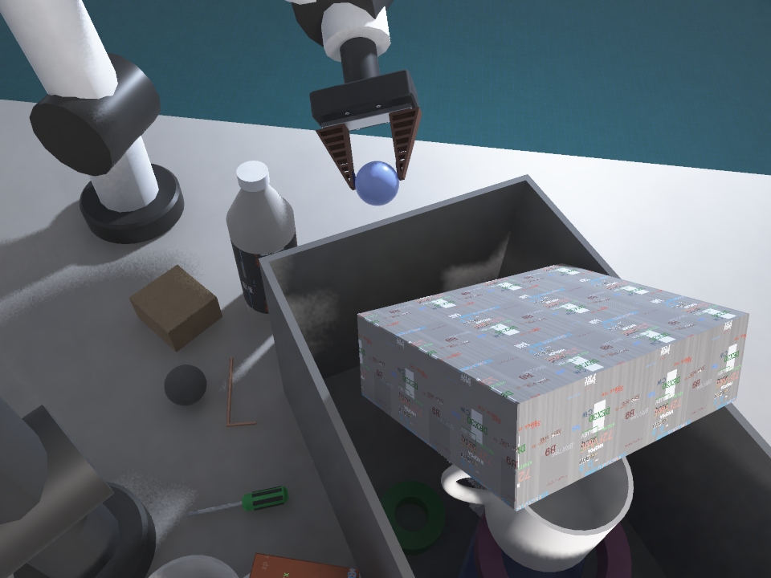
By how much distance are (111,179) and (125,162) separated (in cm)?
2.9

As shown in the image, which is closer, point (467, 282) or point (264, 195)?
point (264, 195)

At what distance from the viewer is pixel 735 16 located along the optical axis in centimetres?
300.3

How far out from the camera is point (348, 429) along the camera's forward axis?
64.1cm

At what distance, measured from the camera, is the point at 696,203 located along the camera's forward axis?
0.877m

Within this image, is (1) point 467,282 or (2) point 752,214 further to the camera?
(2) point 752,214

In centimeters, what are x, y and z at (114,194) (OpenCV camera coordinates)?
(-33.2, -11.6, 75.4)

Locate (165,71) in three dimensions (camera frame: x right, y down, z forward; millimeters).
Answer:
(-908, -898, 2544)

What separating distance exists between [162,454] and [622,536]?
43.4cm

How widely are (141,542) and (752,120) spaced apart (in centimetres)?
274.2

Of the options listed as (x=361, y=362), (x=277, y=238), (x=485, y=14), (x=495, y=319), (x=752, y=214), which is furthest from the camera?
(x=485, y=14)

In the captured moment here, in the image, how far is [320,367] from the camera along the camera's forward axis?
65.4cm

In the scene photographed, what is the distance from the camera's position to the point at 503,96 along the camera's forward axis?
2.524m

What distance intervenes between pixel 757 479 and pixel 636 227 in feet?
1.574

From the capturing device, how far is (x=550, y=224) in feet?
1.814

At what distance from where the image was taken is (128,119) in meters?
0.685

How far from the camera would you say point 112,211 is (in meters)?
0.777
